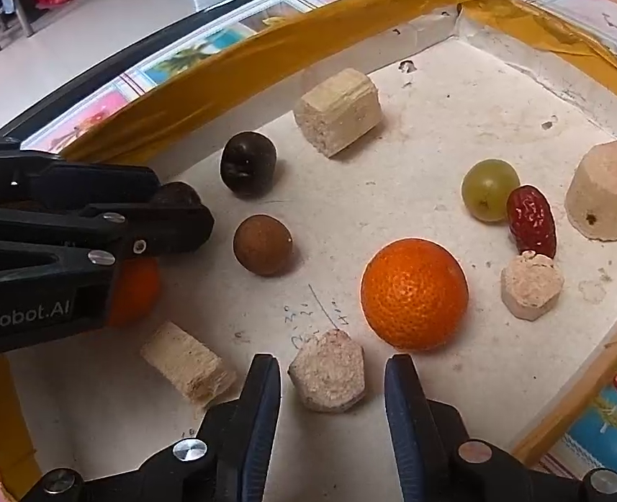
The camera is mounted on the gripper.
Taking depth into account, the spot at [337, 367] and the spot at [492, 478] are 66 mm apart.
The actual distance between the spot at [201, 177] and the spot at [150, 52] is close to 162 mm.
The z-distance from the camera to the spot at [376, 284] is 131 mm.
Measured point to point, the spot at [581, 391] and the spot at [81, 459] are 163 mm apart.
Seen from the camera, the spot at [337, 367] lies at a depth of 126 mm.
